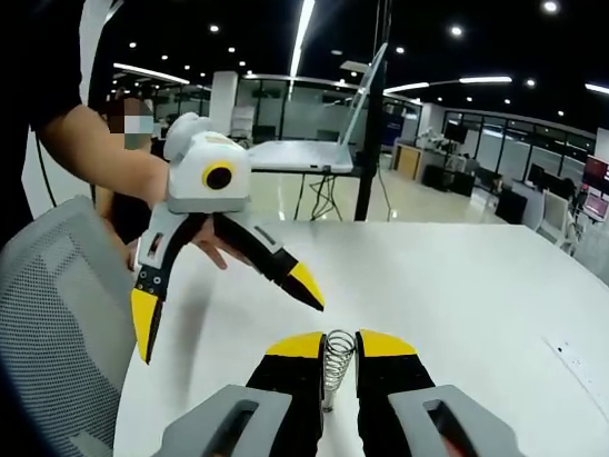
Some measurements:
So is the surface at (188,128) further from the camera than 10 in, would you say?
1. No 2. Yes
1
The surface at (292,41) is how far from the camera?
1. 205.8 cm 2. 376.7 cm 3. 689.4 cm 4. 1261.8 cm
2
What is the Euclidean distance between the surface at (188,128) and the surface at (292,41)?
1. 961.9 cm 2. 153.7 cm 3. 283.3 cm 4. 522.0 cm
4
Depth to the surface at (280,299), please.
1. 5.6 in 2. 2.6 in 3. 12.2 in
3
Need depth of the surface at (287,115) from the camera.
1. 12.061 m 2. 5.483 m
2
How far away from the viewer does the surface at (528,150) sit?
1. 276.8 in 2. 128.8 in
2
